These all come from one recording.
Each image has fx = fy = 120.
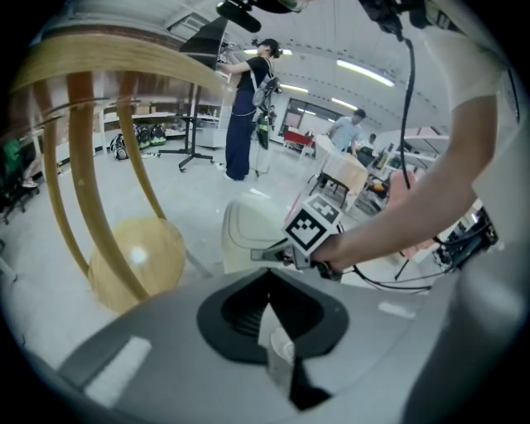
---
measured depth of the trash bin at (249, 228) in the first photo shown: 1.2 feet
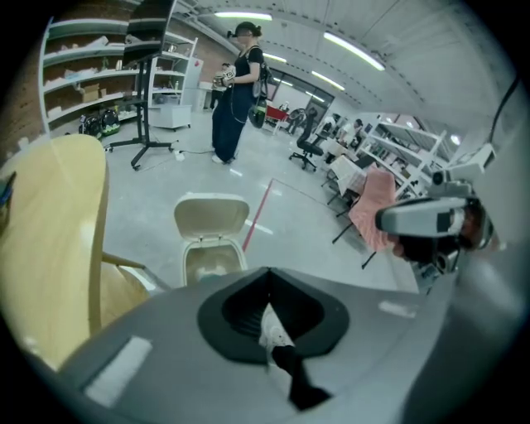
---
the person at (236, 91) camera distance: 3.1 feet
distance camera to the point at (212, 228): 1.2 feet
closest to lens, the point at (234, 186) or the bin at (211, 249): the bin at (211, 249)
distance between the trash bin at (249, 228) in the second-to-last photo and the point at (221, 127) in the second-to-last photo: 13.6 feet
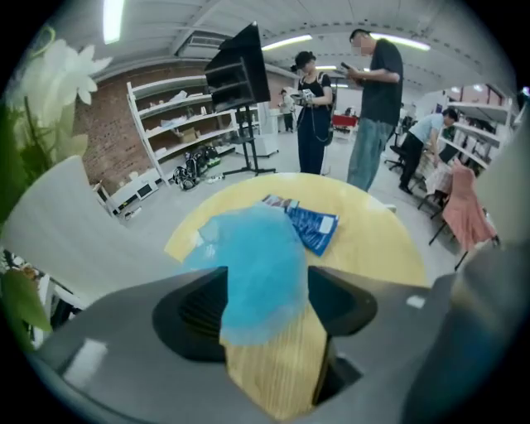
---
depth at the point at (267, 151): 7.8 feet
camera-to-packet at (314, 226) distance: 0.8 feet
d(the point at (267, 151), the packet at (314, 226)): 8.0 feet
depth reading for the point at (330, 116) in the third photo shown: 3.7 feet
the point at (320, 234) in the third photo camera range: 0.8 feet
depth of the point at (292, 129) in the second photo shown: 16.0 feet
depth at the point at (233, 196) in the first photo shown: 3.9 feet
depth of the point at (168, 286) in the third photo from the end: 0.9 feet
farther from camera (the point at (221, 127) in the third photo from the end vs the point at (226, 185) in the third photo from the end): the point at (221, 127) in the third photo from the end
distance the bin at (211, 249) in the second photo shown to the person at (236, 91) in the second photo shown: 4.5 feet
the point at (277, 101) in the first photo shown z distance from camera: 15.7 feet
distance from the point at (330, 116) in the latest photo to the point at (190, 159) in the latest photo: 7.5 feet
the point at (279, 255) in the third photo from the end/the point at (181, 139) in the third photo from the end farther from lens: the point at (181, 139) in the third photo from the end
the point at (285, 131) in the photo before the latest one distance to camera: 16.6 feet
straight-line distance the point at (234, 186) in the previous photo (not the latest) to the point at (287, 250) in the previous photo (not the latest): 2.7 feet
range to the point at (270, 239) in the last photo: 0.5 feet
